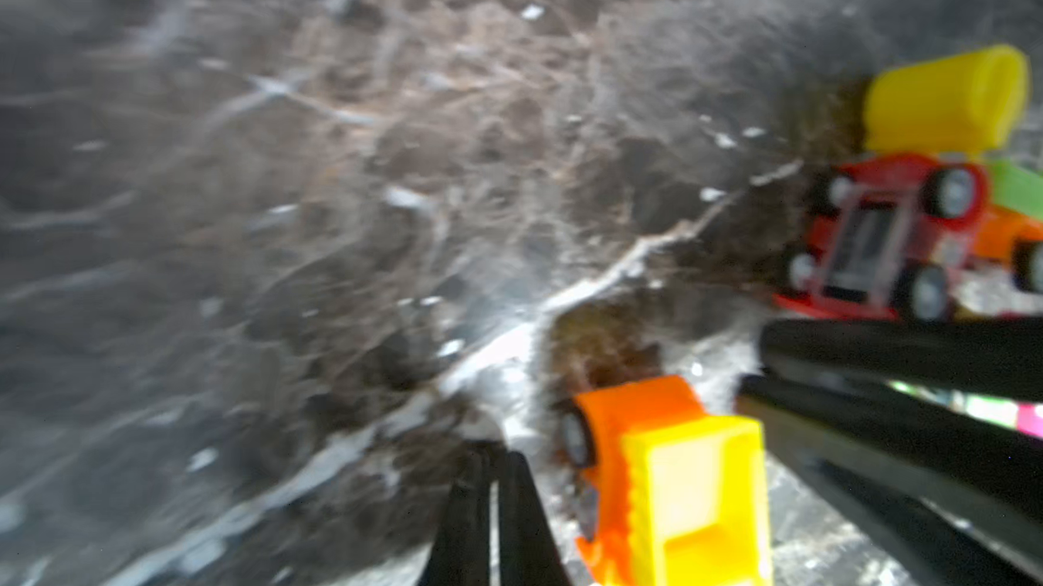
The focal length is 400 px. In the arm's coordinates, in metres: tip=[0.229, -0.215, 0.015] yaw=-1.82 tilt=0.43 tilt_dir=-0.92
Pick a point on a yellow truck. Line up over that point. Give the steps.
Yellow truck: pixel (697, 500)
Going straight down, the gripper lands at: (491, 459)
Gap right in the image ≈ 0.037 m
Gap up in the image ≈ 0.002 m
Image right, in the arm's axes = (cos(yaw), sin(yaw)) = (cos(-1.82), sin(-1.82)) = (-0.247, -0.969)
Image up, in the arm's axes = (-sin(yaw), cos(yaw)) = (0.969, -0.247)
Move = gap right * image right + gap up * image up = 0.037 * (-0.247, -0.969) + 0.002 * (0.969, -0.247) = (-0.007, -0.036) m
New position = tip + move = (0.229, -0.215) + (-0.007, -0.036) = (0.222, -0.251) m
Distance to move = sqrt((-0.007)^2 + (-0.036)^2) = 0.037 m
Already lined up (within 0.02 m)? 0.037 >= 0.02, so no
